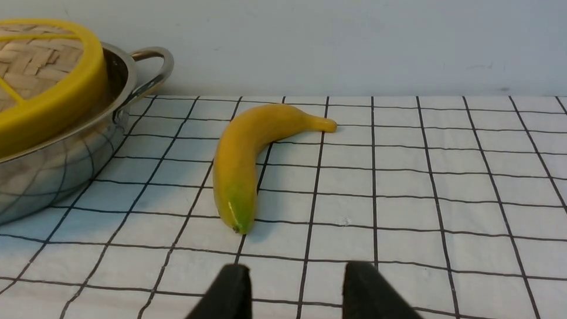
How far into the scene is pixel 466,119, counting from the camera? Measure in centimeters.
53.5

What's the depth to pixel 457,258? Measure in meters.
0.369

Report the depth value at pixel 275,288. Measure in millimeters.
353

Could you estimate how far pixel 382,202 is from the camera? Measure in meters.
0.427

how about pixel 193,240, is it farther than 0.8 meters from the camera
no

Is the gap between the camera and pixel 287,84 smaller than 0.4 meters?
no

